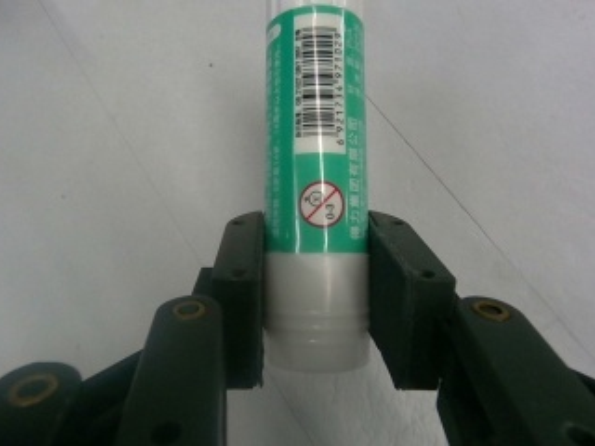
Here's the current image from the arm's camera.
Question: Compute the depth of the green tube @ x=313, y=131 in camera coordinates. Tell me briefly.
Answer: 7.6 centimetres from the camera.

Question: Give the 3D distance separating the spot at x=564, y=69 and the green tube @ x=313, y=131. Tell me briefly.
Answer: About 13.4 centimetres, straight-line.

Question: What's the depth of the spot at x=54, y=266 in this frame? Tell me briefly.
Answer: The depth is 15.5 centimetres.

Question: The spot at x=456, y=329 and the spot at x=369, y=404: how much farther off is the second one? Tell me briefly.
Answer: 6.7 centimetres more distance.

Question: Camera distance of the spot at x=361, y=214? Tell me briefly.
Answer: Close to 7.9 centimetres.

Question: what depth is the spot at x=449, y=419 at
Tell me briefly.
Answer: 7.0 centimetres, roughly.

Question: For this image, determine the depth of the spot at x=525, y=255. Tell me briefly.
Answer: I'd estimate 14.3 centimetres.

